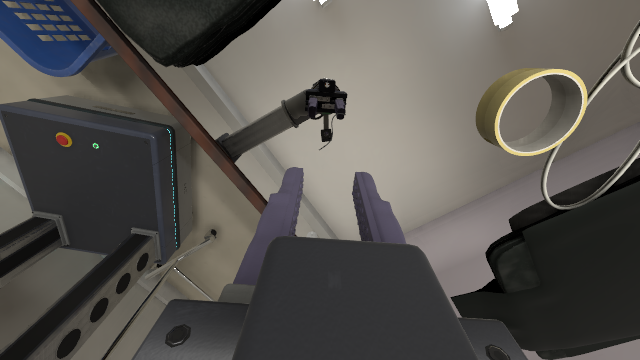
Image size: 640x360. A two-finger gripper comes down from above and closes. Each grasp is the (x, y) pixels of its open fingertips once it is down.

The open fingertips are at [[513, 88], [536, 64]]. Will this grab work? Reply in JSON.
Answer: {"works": false, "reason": "finger_hits_object"}

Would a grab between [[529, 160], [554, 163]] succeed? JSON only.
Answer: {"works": false, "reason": "misses"}

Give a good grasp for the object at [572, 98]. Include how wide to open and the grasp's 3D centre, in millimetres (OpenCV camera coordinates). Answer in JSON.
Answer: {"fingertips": [[544, 89], [562, 57]], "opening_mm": 29, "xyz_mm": [228, -104, 244]}

